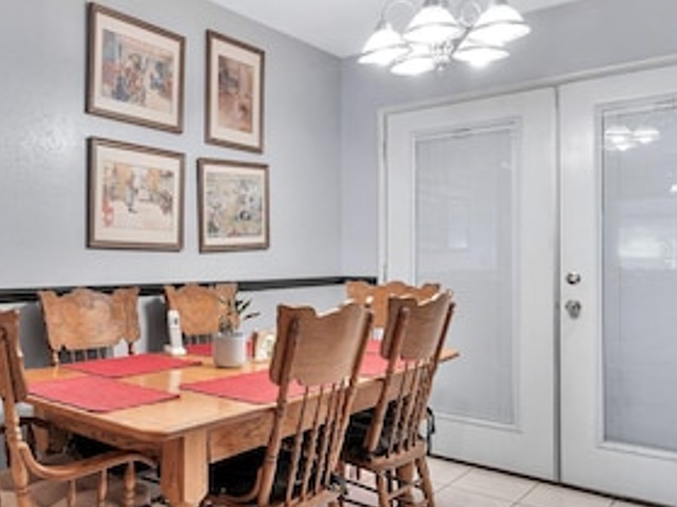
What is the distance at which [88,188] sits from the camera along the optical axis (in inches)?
104

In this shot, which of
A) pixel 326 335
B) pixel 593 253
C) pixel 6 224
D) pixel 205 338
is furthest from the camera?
pixel 593 253

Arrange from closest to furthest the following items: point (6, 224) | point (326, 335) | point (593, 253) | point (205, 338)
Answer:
point (326, 335)
point (6, 224)
point (205, 338)
point (593, 253)

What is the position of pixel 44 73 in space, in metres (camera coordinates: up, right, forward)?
(0.75, -1.22, 2.44)

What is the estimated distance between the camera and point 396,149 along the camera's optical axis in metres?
4.29

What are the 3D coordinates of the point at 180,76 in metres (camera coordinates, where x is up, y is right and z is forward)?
(0.90, -0.82, 3.13)

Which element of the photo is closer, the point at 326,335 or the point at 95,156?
the point at 326,335

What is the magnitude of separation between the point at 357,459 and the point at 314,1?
2.40m

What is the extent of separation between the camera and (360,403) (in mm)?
2254

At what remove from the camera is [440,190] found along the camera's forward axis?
13.7ft

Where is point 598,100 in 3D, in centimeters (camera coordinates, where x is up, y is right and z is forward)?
(79, 125, 373)

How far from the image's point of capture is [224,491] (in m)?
1.94

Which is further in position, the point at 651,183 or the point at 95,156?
the point at 651,183

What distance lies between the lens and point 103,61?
2697 millimetres

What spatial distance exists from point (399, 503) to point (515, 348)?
1.51 m

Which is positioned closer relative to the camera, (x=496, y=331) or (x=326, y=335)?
(x=326, y=335)

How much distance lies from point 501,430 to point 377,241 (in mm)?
1324

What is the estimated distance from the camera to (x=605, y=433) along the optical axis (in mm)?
3702

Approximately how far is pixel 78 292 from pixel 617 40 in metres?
2.96

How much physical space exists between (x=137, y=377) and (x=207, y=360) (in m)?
0.45

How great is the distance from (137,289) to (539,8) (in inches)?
105

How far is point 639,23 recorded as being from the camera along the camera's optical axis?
3628mm

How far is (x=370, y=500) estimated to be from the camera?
127 inches
